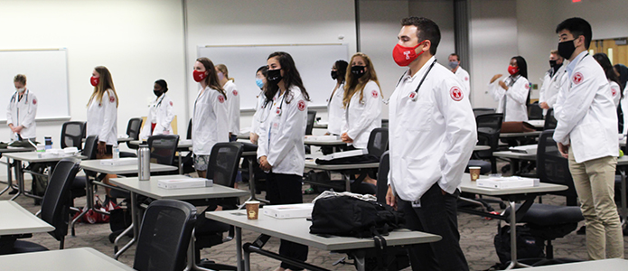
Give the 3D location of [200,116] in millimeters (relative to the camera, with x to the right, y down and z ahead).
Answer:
(-1094, -187, 6298)

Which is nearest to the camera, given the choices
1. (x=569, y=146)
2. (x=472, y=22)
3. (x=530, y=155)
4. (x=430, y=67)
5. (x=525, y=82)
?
(x=430, y=67)

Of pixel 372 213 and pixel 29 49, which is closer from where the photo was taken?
pixel 372 213

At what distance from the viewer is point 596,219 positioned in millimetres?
4111

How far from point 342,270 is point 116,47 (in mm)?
8035

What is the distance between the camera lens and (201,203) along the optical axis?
4.04 meters

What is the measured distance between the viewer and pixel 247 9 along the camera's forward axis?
1226cm

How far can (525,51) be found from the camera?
14631 millimetres

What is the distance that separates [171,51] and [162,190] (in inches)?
320

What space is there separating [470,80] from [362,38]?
268cm

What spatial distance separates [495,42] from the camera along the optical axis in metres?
14.2

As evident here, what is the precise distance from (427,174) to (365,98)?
3.52m

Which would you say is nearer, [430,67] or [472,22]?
[430,67]

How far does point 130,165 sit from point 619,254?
3810 millimetres

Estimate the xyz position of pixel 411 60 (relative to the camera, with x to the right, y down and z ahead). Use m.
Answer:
(0.47, -0.36, 3.15)

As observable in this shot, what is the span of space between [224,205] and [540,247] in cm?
217

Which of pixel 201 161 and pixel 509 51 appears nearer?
pixel 201 161

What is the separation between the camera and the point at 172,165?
19.6 feet

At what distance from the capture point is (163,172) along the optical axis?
5693 mm

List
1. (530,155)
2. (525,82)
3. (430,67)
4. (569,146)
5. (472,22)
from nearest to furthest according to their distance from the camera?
1. (430,67)
2. (569,146)
3. (530,155)
4. (525,82)
5. (472,22)

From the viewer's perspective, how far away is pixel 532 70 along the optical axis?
1472 centimetres

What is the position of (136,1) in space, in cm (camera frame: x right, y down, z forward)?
(-313, -237, 1157)

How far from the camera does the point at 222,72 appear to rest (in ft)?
27.7
